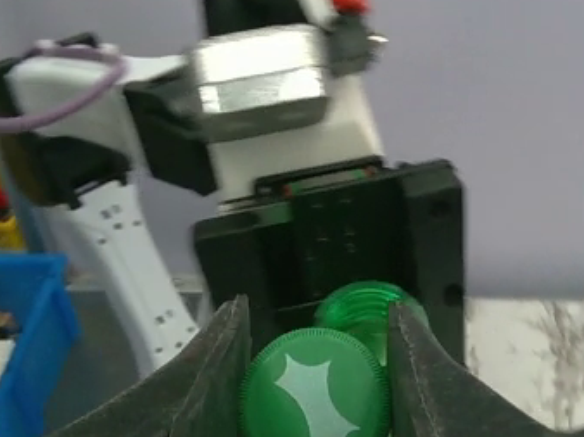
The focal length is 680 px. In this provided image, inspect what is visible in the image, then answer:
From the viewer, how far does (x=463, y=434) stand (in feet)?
0.246

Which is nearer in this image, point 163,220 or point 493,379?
point 493,379

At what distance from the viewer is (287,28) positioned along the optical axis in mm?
204

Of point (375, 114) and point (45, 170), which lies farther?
point (375, 114)

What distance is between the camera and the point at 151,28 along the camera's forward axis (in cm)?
73.9

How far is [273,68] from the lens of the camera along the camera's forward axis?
0.201m

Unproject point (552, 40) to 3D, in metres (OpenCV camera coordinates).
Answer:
(0.280, -0.192, 0.708)

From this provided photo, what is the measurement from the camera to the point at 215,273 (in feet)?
0.761

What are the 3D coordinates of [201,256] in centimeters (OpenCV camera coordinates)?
(-3.0, 1.3, 22.9)

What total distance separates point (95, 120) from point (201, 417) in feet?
1.311

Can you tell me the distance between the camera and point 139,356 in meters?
0.632

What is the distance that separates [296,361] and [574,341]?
804 mm

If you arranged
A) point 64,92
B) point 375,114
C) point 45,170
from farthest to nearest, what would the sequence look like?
point 375,114 > point 45,170 > point 64,92

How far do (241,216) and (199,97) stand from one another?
0.049 meters

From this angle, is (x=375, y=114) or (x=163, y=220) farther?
(x=163, y=220)

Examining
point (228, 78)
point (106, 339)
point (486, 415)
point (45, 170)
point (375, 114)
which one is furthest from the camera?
point (106, 339)

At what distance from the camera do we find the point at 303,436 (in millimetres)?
116

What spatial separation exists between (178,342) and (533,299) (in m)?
0.543

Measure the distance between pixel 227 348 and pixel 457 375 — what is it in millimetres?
40

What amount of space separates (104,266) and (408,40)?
0.390 metres

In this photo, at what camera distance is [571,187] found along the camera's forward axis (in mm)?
819

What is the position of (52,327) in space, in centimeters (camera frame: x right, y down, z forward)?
(-27.4, 12.6, 80.4)

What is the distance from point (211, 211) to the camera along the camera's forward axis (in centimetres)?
87.8
